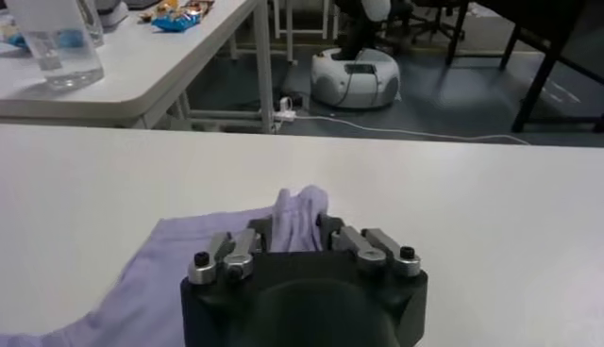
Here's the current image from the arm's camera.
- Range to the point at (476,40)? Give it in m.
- 3.16 m
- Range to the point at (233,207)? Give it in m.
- 0.25 m
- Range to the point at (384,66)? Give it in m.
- 1.96 m
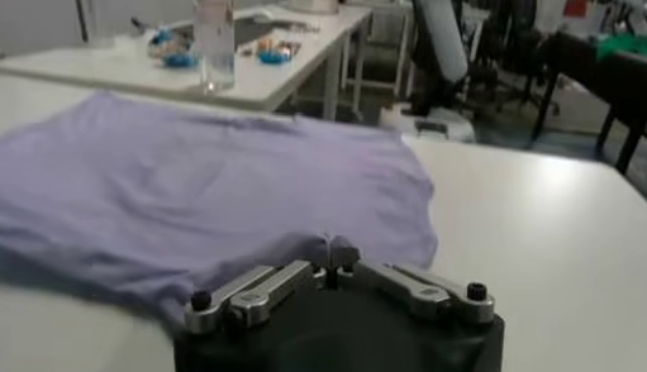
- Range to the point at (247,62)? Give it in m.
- 1.09 m
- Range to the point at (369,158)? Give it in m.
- 0.61 m
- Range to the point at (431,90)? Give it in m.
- 2.45 m
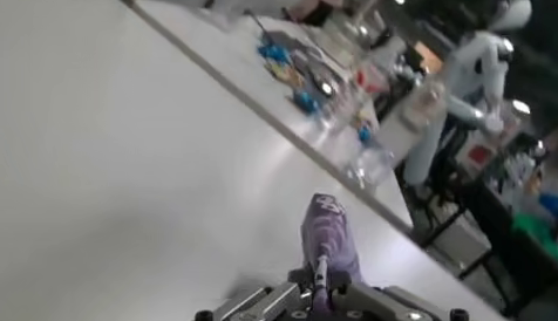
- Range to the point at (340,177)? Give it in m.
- 0.65 m
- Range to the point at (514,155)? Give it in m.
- 5.71 m
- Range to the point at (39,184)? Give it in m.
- 0.24 m
